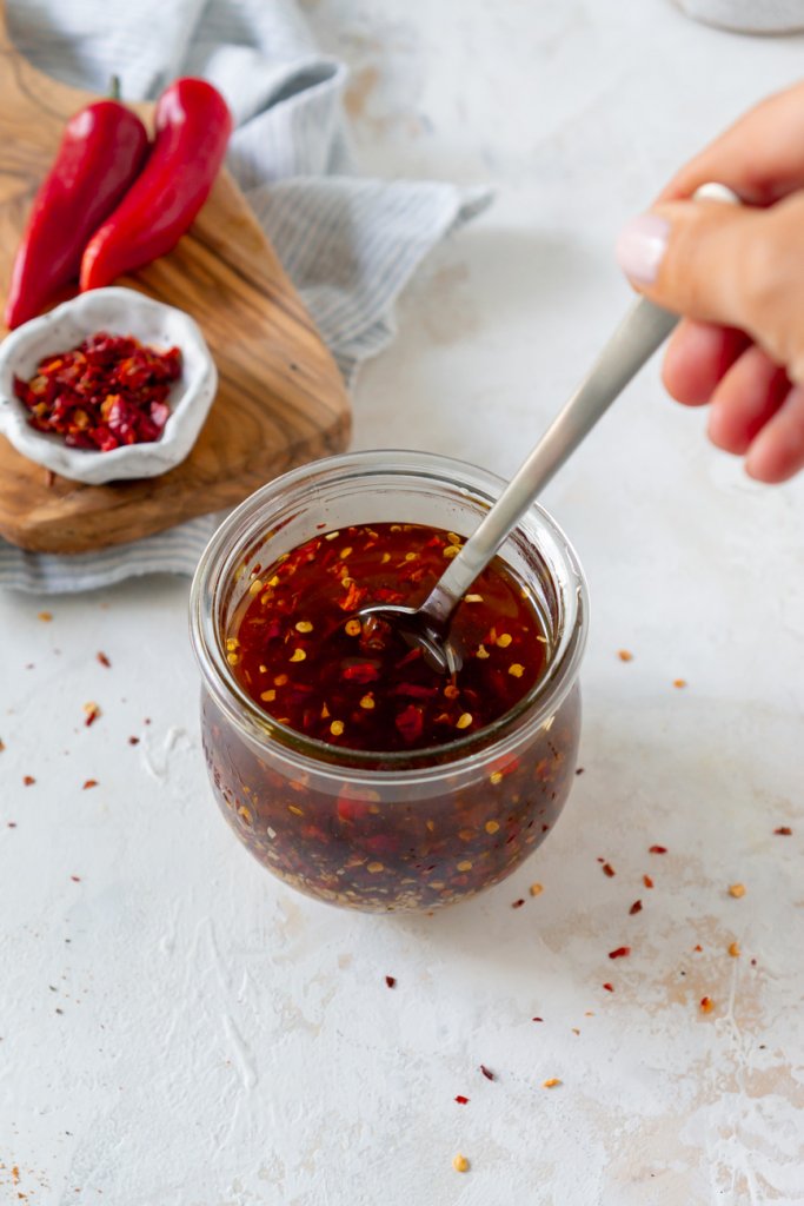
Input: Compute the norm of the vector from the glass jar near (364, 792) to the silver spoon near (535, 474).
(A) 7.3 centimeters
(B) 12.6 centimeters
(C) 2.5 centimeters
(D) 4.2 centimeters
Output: A
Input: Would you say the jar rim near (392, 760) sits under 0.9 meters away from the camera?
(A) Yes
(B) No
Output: A
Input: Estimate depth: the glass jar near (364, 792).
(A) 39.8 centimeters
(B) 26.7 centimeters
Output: A
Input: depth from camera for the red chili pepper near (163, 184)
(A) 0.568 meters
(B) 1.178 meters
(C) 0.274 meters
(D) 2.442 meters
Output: A
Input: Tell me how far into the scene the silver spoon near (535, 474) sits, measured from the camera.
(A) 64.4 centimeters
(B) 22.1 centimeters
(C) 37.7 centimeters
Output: C
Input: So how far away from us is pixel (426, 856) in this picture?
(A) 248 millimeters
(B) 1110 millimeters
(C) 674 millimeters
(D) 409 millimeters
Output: D
